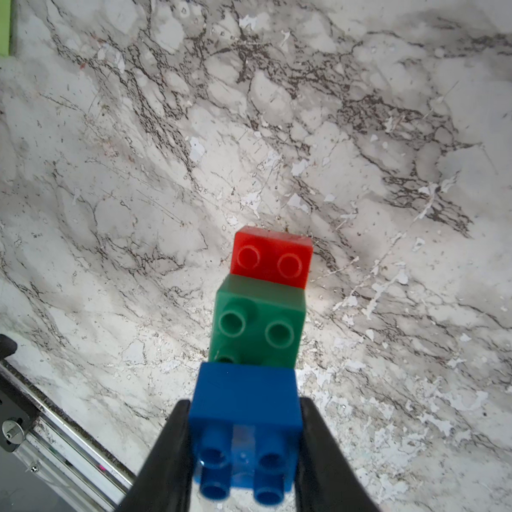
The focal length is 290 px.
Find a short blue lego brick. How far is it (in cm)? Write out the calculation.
Position in the image: (244, 413)
Endpoints: (190, 429), (299, 438)
Apparent size = sqrt((299 - 190)^2 + (438 - 429)^2) = 109 px
Real size: about 3.0 cm
Depth = focal length * real size / apparent size = 290 * 3.0 / 109 = 8.0 cm
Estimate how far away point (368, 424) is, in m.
0.243
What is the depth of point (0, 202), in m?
0.283
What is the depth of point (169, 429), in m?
0.080
